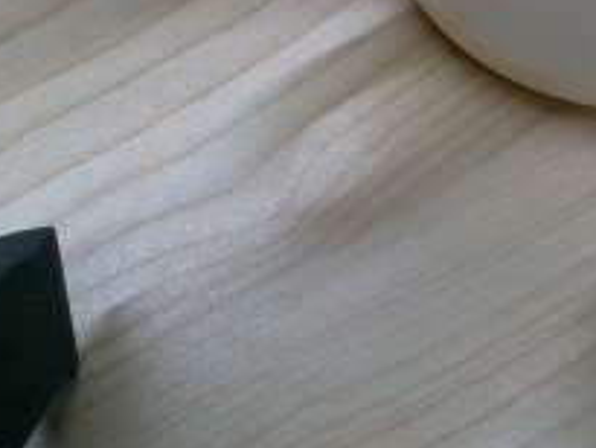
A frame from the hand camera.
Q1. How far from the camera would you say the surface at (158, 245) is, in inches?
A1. 4.1 in.

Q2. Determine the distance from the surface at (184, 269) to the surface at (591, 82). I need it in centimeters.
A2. 7.3 cm.

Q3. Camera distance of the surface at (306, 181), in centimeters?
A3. 10.8 cm.

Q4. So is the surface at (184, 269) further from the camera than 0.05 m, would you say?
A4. Yes.

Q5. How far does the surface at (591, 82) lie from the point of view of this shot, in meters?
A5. 0.103 m.

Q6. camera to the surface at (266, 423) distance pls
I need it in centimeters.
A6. 9.1 cm.

